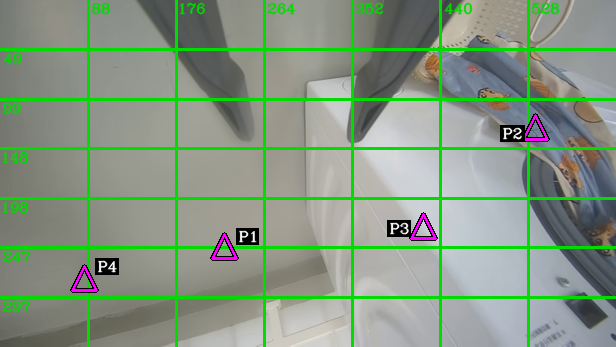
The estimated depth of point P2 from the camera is 30 centimetres.
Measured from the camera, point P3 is 21 centimetres away.
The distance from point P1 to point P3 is 65 centimetres.
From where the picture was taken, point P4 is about 62 centimetres away.
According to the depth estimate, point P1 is 72 centimetres from the camera.
